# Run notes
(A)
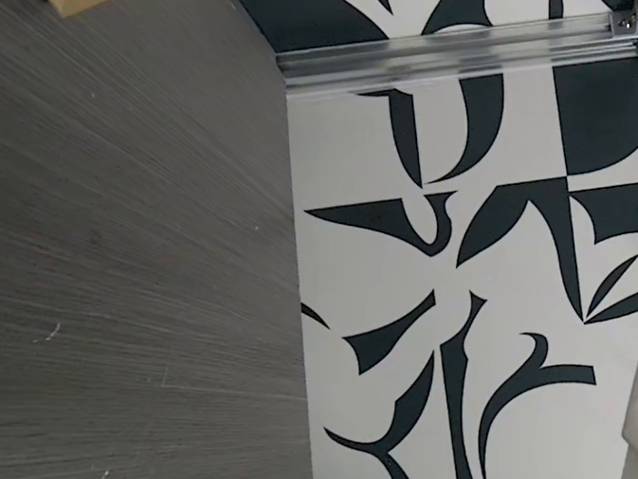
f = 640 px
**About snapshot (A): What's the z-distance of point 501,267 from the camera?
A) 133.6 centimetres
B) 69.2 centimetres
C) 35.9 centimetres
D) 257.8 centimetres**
B)

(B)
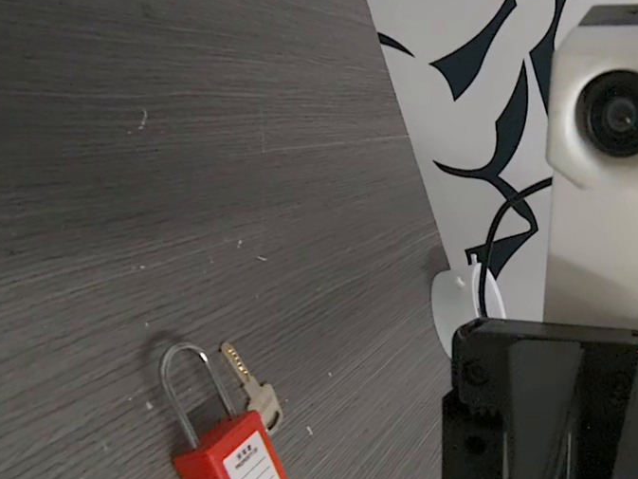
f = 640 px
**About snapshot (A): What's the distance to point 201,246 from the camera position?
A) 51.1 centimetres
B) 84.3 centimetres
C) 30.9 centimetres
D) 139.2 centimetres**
A)

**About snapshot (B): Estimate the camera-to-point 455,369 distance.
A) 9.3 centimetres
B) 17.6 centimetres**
B)

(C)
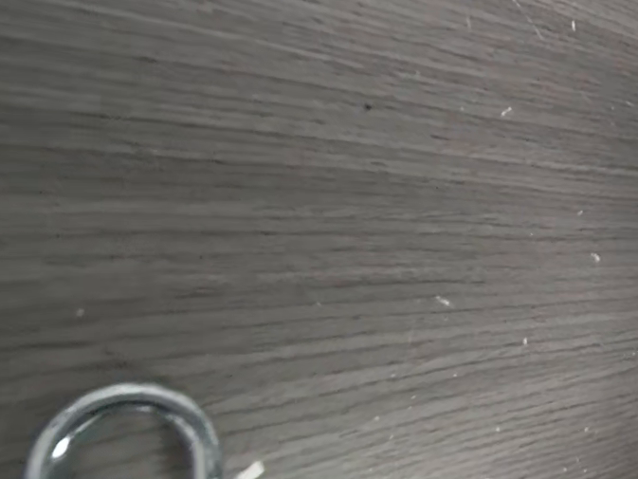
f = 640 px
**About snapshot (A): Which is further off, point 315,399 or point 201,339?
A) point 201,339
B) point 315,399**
B)

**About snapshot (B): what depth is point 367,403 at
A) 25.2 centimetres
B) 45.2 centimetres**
B)

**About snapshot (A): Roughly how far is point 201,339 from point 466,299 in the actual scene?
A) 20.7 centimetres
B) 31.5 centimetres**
B)

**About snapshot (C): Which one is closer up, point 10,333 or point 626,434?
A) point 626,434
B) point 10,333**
B)

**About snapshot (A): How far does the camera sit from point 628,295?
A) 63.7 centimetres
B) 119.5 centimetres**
A)

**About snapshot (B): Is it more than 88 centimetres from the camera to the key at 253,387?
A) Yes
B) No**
B)

